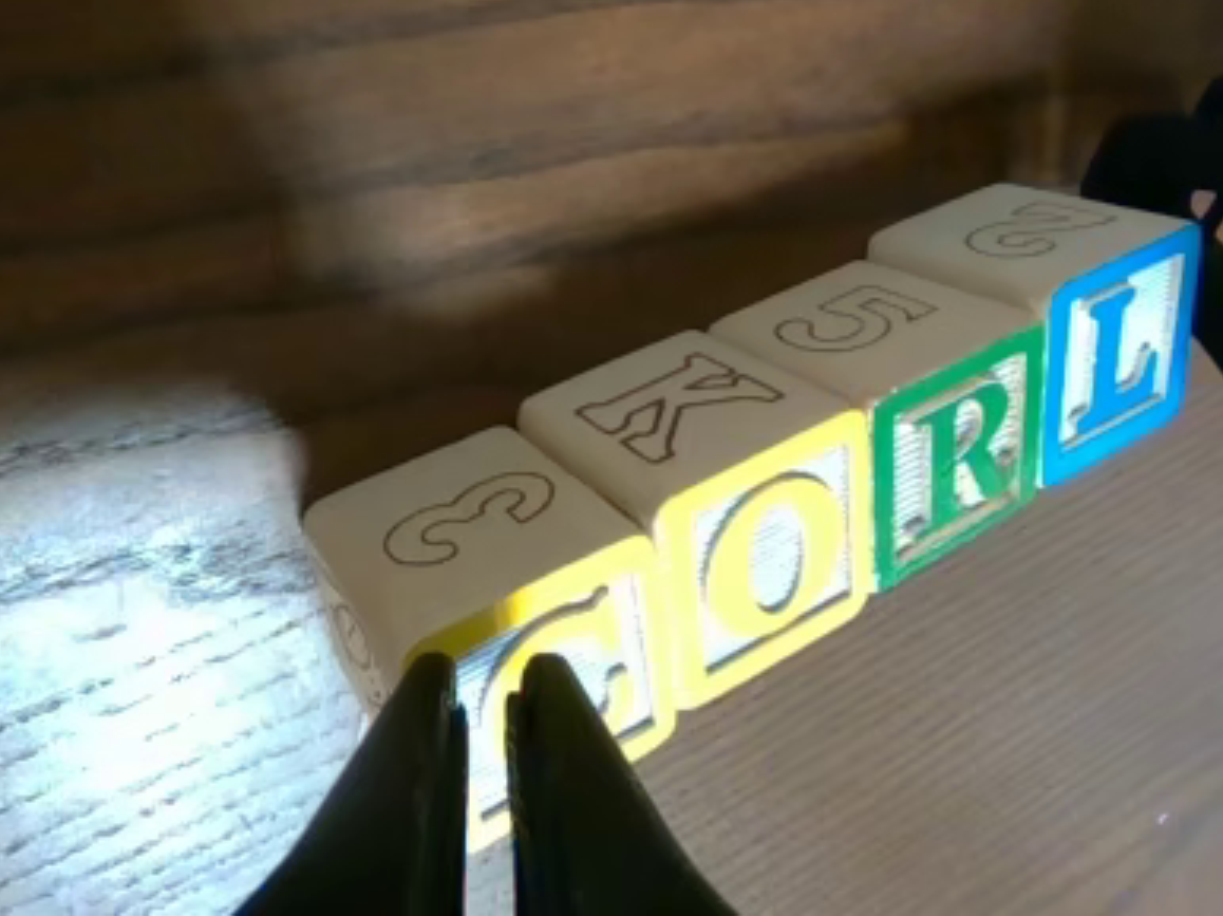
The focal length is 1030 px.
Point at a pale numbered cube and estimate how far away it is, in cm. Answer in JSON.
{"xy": [1091, 264], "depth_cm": 12.8}
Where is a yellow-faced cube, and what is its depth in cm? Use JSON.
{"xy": [486, 568], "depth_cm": 10.4}
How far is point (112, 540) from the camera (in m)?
0.11
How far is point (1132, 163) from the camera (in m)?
0.15
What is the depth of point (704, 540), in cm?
10.9
